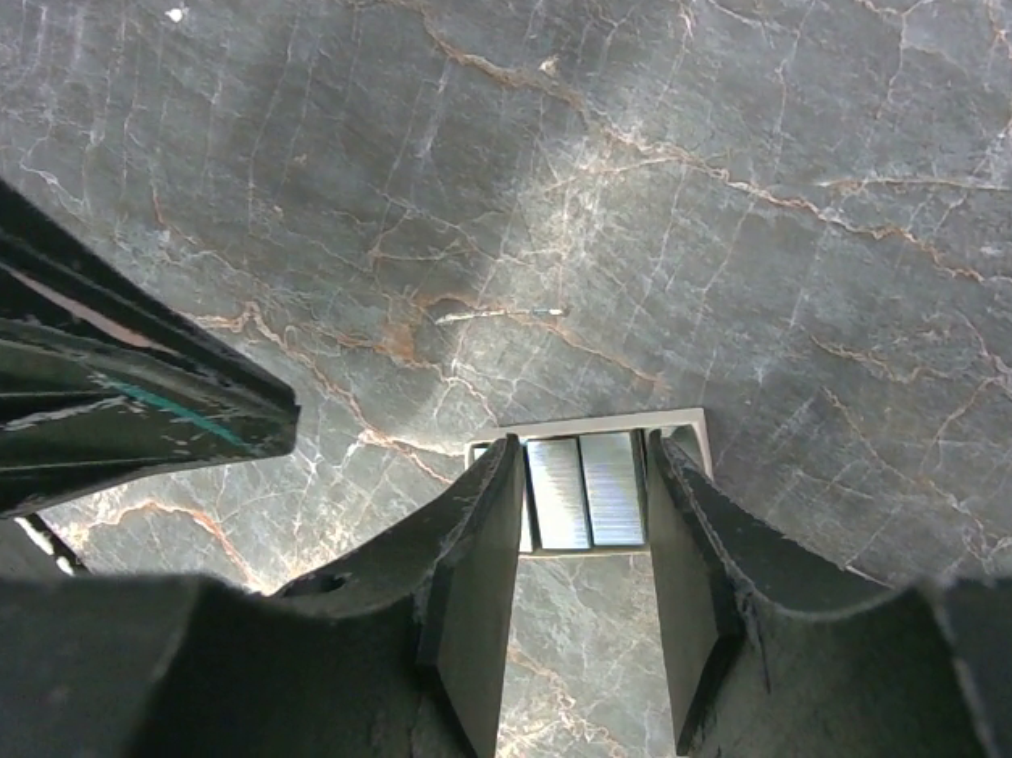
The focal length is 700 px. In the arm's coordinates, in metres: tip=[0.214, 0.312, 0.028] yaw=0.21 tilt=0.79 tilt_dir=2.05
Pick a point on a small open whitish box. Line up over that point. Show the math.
Small open whitish box: pixel (594, 421)
Going straight down, the gripper lands at: (594, 441)
Offset right in the image ≈ -0.001 m
Offset up in the image ≈ 0.003 m
Image right, in the arm's axes = (cos(yaw), sin(yaw)) = (cos(0.21), sin(0.21)) = (0.978, 0.208)
Image up, in the arm's axes = (-sin(yaw), cos(yaw)) = (-0.208, 0.978)
Move = offset right · image right + offset up · image up = -0.001 · (0.978, 0.208) + 0.003 · (-0.208, 0.978) = (-0.002, 0.003) m
Goal = tip + move = (0.214, 0.312) + (-0.002, 0.003) = (0.212, 0.315) m
Length of the move = √((-0.002)² + 0.003²) = 0.004 m
Lined up before the move (within 0.02 m)? 0.004 < 0.02, so yes
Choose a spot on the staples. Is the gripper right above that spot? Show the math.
Staples: pixel (585, 489)
Going straight down, the gripper lands at: (594, 441)
Offset right in the image ≈ -0.002 m
Offset up in the image ≈ -0.012 m
Image right, in the arm's axes = (cos(yaw), sin(yaw)) = (cos(0.21), sin(0.21)) = (0.978, 0.208)
Image up, in the arm's axes = (-sin(yaw), cos(yaw)) = (-0.208, 0.978)
Move = offset right · image right + offset up · image up = -0.002 · (0.978, 0.208) + (-0.012) · (-0.208, 0.978) = (0.001, -0.012) m
Goal = tip + move = (0.214, 0.312) + (0.001, -0.012) = (0.215, 0.300) m
Length of the move = √(0.001² + (-0.012)²) = 0.012 m
Lined up (within 0.02 m)? 0.012 < 0.02, so yes
